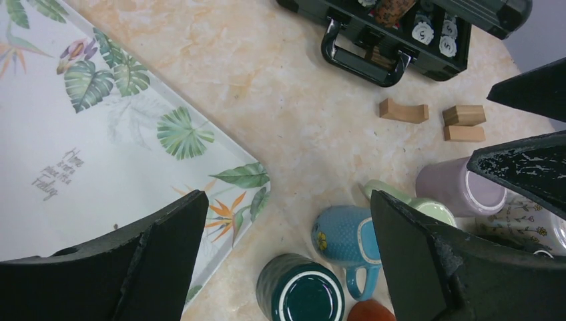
- Can you tell me whether the black case at (x=340, y=15) or the leaf-print tray at (x=111, y=147) is farther from the gripper's fingertips?
- the black case
- Along the image's horizontal axis, which side of the blue mug at (x=344, y=241) do the jaws fall on?
- left
- To be placed on the black case at (x=340, y=15), does the dark teal mug at (x=300, y=294) have to go down or up in the frame?
- up
- Toward which side of the frame must the leaf-print tray at (x=111, y=147) be moved to get to the dark teal mug at (x=300, y=294)? Say left or right.
- right
